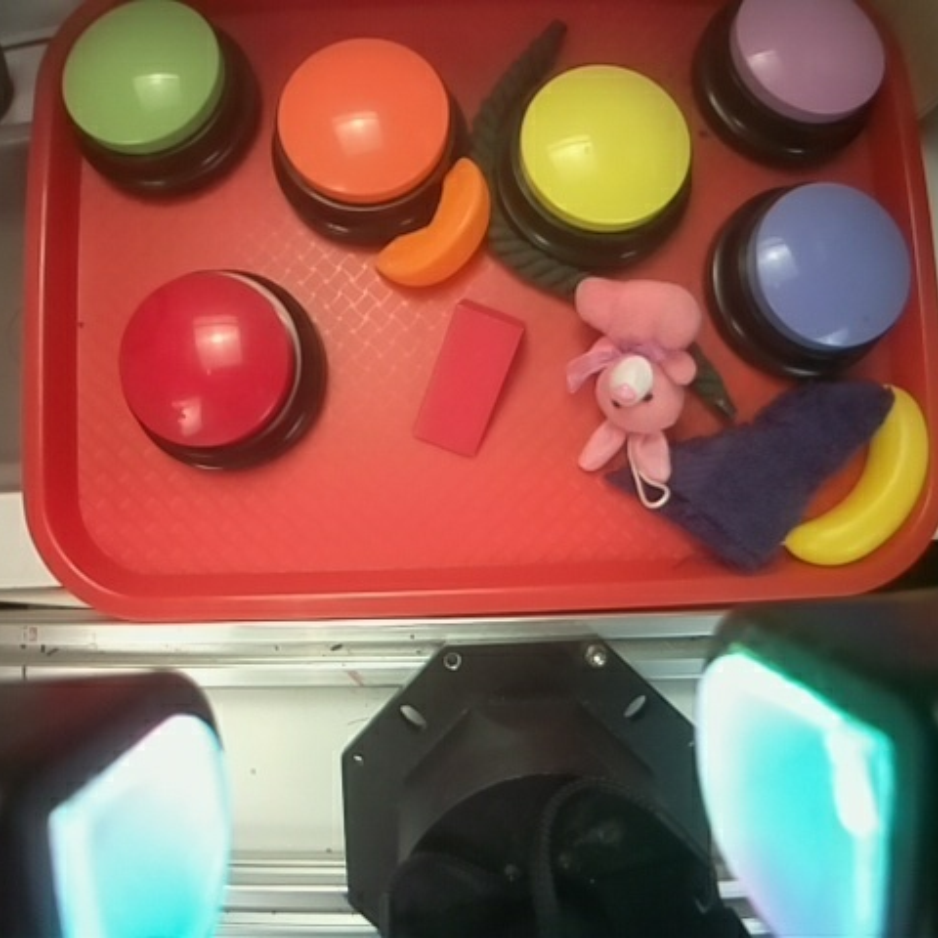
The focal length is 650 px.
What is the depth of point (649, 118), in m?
0.257
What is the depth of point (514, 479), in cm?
28.8
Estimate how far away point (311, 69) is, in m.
0.255
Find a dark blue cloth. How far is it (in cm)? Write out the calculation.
Pixel: (768, 471)
Endpoints: (692, 539), (820, 383)
Size in the image = √((820 - 692)² + (539 - 383)²) = 202 px
True size ≈ 8.9 cm
Distance from the camera = focal length · true size / size in the image = 650 · 8.9 / 202 = 28.6 cm
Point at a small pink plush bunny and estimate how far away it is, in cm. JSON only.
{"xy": [639, 374], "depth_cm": 25.0}
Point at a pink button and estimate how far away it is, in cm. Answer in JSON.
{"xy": [808, 59], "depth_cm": 26.2}
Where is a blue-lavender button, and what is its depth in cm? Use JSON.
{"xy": [827, 264], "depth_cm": 26.0}
